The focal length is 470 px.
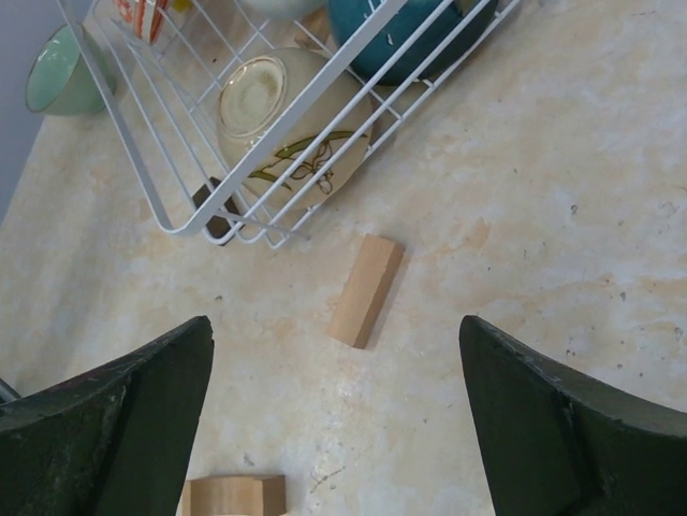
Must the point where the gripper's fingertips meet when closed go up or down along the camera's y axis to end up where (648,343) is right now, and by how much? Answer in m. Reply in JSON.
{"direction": "down", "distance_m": 0.022}

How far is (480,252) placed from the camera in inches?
11.49

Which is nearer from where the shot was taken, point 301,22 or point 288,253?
point 288,253

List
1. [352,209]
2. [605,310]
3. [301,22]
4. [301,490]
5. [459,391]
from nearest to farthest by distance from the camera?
[605,310] < [459,391] < [301,490] < [352,209] < [301,22]

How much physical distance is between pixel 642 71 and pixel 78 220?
0.571 m

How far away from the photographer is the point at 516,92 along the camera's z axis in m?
0.307

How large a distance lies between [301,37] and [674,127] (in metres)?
0.299

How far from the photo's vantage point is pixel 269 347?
0.357 metres

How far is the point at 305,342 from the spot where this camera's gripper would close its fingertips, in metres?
0.198

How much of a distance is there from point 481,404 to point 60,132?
0.701 meters

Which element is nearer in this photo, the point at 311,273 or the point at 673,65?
the point at 673,65

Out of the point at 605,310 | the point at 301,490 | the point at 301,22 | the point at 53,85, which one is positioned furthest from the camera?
the point at 53,85

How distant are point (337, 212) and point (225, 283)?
0.119m

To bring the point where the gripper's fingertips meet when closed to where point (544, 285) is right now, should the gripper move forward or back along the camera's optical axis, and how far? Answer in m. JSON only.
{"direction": "forward", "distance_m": 0.118}

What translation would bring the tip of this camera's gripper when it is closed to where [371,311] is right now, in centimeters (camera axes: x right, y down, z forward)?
(2.1, 1.4, 16.0)

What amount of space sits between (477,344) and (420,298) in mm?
176

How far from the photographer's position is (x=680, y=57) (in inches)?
10.28

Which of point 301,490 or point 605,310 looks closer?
point 605,310

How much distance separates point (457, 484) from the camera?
26.2 cm

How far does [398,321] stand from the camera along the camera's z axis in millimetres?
308

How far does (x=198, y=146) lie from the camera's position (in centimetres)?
47.1

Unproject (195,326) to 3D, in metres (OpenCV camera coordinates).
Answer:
(-0.042, 0.019, 0.132)

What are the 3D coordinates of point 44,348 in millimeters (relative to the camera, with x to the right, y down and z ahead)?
(-337, 102, 520)

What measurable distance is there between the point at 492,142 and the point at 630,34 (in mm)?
101

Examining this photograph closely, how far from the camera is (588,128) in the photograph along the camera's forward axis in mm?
277

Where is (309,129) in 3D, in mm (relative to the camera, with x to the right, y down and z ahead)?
(-21, -79, 286)

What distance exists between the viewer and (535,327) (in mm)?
264
